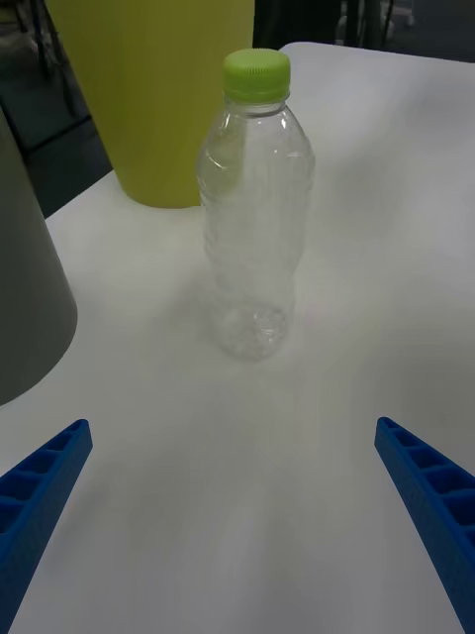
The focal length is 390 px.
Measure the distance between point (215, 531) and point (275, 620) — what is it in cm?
5.5

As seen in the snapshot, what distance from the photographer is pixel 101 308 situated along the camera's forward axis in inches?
13.96

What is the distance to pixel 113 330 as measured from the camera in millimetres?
338

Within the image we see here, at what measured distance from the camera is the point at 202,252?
399 millimetres

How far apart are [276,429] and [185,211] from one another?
0.906 feet

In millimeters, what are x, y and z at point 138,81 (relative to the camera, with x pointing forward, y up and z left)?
(333, 205, 85)

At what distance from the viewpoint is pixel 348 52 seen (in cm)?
75.7

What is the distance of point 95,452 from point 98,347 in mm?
91

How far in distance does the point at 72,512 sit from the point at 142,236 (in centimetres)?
27.4

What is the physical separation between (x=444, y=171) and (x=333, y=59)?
0.410 meters

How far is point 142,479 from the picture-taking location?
25.7cm

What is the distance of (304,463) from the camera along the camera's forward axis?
260mm

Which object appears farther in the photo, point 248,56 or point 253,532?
point 253,532

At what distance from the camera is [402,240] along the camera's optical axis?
0.398 meters

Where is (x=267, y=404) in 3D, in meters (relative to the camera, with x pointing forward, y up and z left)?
(0.288, -0.063, -0.023)

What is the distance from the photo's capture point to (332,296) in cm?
35.3

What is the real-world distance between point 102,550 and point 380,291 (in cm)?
29.5

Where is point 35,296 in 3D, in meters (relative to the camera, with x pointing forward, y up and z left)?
(0.273, 0.016, 0.142)

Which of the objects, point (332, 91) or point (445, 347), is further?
point (332, 91)

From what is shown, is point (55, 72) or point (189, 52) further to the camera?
point (55, 72)

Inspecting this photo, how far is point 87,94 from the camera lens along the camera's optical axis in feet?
1.215

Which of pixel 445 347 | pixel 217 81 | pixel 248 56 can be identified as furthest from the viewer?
pixel 217 81

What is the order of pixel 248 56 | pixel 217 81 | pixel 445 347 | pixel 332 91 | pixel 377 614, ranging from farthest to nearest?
pixel 332 91 > pixel 217 81 > pixel 445 347 > pixel 377 614 > pixel 248 56
